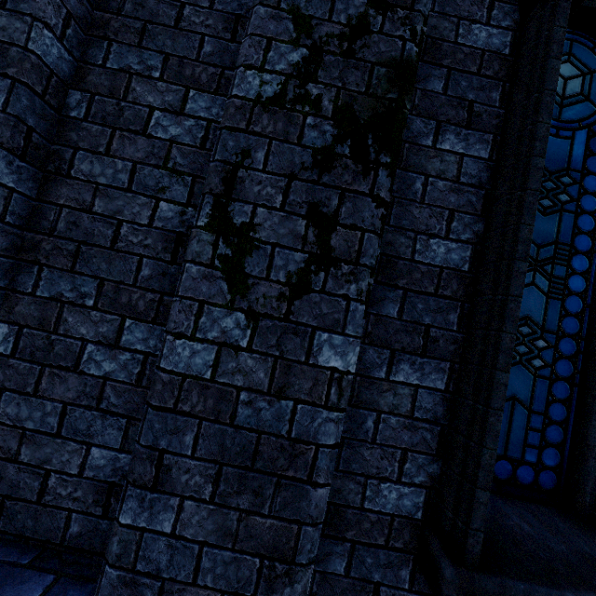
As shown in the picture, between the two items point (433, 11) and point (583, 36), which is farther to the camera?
point (583, 36)

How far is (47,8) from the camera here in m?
1.65

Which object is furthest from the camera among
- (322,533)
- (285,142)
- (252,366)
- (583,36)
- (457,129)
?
(583,36)

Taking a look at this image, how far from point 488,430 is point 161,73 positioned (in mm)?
2835

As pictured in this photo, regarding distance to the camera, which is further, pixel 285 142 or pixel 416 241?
pixel 416 241

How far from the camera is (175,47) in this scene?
193 cm

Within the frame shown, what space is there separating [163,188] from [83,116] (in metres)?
0.69

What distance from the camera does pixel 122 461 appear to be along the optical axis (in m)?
1.72

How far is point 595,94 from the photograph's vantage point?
2471mm

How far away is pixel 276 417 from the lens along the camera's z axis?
1.48 m

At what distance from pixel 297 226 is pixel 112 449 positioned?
1649 millimetres

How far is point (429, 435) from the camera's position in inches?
69.8

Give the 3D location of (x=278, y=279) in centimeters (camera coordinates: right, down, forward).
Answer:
(-10, -9, 153)

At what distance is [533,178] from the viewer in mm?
1631

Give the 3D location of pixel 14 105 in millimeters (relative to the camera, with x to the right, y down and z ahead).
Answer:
(-1521, -1032, 1599)

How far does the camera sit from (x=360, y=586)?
5.56 ft

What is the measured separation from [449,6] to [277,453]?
2.99m

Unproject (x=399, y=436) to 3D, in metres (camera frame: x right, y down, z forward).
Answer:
(0.61, 0.82, 1.77)

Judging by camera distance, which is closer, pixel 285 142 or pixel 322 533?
pixel 285 142

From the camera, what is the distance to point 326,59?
1640mm

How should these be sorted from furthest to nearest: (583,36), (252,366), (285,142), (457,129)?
1. (583,36)
2. (457,129)
3. (285,142)
4. (252,366)

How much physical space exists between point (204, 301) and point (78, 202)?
1103 millimetres

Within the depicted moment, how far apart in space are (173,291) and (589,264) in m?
3.11
